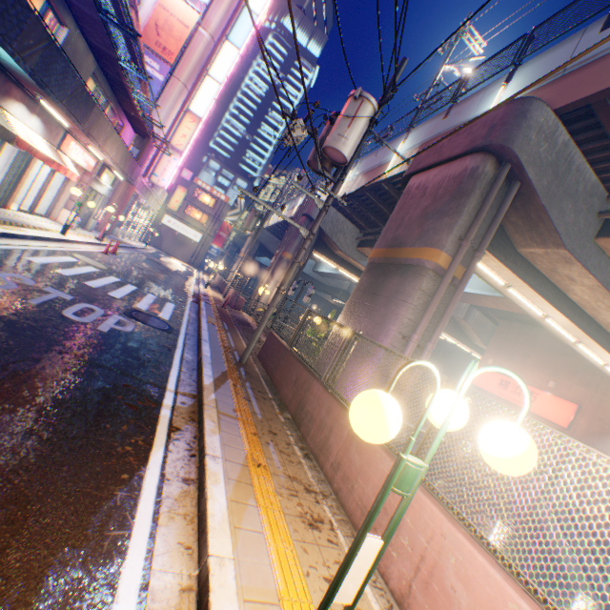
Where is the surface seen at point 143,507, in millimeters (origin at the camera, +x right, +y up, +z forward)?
(-1532, -1921, 2893)

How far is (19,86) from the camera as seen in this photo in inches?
373

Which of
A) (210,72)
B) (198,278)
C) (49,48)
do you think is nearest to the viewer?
(49,48)

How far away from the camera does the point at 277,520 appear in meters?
3.31

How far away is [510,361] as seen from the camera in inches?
874

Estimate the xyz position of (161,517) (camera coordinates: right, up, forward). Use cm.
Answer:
(-135, -200, 288)

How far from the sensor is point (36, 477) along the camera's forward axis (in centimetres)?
264

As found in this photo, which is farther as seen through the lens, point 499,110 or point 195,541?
point 499,110

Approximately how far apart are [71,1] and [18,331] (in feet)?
38.0

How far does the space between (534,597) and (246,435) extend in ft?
12.0

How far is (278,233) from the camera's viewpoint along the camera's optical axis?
38344mm

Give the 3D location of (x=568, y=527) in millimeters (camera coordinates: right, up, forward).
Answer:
(12151, -10261, 14062)

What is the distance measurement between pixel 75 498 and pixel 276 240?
40.7 metres

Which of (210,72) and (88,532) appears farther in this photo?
(210,72)

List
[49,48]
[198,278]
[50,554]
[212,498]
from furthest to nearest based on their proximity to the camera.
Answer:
[198,278]
[49,48]
[212,498]
[50,554]

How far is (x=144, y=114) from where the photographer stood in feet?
53.8

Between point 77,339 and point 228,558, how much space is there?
15.4 feet

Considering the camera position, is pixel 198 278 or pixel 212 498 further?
pixel 198 278

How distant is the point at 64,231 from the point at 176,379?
1248cm

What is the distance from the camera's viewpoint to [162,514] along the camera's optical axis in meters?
2.92

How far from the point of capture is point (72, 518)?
2471 millimetres

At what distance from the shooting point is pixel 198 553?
8.84ft

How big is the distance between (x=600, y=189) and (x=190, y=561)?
12089 mm
